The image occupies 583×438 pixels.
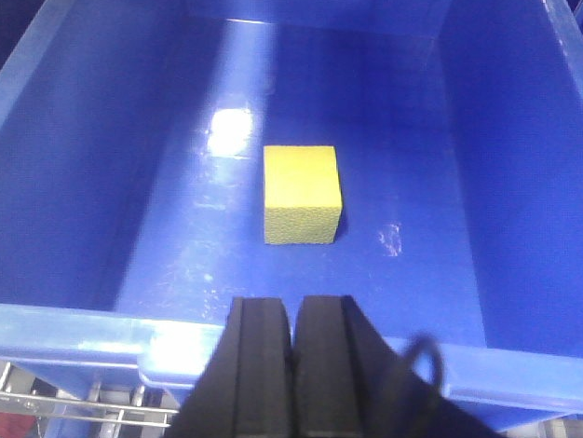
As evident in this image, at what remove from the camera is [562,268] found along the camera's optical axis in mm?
274

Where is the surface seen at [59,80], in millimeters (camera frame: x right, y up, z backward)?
(-142, 85, -282)

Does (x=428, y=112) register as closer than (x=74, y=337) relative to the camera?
No

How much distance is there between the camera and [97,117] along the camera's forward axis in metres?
0.336

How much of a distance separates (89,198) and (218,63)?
0.823ft

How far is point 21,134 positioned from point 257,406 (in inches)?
9.29

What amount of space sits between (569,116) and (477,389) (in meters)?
0.190

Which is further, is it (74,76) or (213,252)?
(213,252)

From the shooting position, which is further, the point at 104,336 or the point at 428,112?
the point at 428,112

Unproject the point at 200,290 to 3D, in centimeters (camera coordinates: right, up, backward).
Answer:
(-7.0, -5.5, -35.6)

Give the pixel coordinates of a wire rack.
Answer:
[61,401]

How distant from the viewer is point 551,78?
0.303 metres

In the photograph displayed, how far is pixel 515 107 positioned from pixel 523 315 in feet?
0.500

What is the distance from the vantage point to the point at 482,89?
0.411 m

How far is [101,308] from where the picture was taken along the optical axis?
34.2cm

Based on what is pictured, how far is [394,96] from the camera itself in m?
0.494

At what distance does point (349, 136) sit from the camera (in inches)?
18.05

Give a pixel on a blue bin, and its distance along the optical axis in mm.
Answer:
(79, 136), 310 mm

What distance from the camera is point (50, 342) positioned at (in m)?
0.178

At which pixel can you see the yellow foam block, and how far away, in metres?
(301, 195), 0.341 metres
